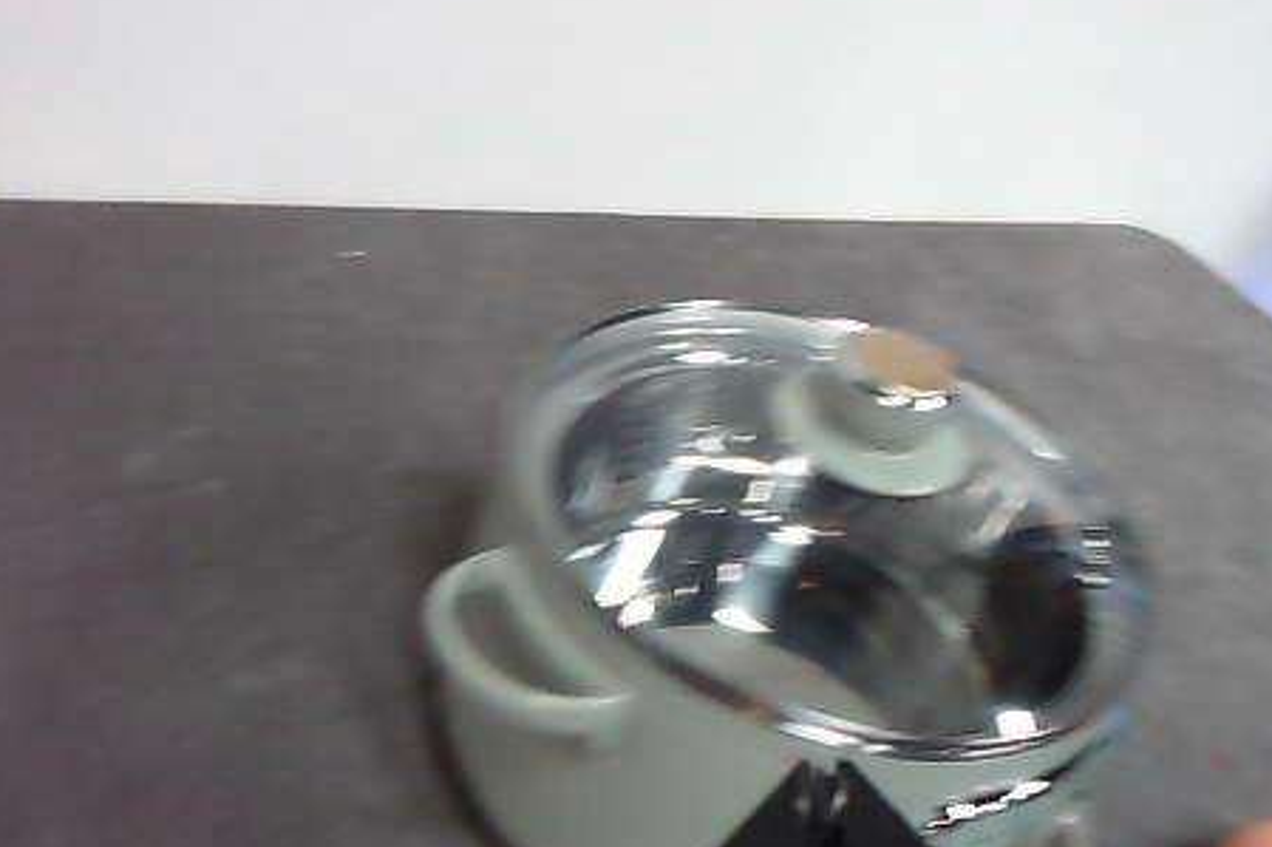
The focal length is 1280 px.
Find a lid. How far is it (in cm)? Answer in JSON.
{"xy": [729, 536], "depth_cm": 55.4}
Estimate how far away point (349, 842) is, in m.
0.445
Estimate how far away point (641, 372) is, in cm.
49.7
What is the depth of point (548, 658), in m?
0.380
